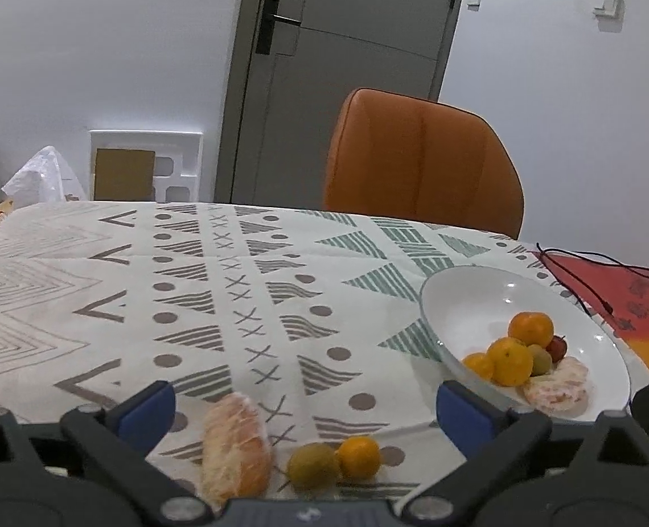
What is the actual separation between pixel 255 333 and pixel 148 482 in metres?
0.243

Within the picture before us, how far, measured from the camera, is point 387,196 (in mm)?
794

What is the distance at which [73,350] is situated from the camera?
245 millimetres

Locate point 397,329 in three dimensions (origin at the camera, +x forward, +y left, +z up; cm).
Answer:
(34.8, -6.1, -5.5)

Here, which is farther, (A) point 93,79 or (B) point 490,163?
(A) point 93,79

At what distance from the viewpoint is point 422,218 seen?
0.881 m

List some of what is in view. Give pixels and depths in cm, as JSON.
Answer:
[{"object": "green fruit", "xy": [313, 466], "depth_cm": 19.9}, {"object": "small orange", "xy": [358, 456], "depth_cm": 20.9}, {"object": "orange chair", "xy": [421, 161], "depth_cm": 83.9}, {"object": "table", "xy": [28, 304], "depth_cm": 27.5}, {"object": "white plate", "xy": [472, 298], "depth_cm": 38.3}]

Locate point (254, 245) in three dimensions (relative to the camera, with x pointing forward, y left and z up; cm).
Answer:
(42.9, 7.1, 1.9)

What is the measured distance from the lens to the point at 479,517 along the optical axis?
5.4 cm

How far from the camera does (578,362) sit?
0.324 m

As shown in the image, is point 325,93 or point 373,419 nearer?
point 373,419

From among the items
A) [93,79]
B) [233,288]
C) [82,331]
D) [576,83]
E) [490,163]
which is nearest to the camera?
[82,331]

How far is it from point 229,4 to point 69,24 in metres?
0.632

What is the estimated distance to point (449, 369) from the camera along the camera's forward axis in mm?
315

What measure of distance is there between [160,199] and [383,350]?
4.973 ft

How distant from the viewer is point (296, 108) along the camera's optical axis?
163.0 centimetres

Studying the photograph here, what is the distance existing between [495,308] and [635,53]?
96.5cm

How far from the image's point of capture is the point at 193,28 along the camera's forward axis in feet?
4.498
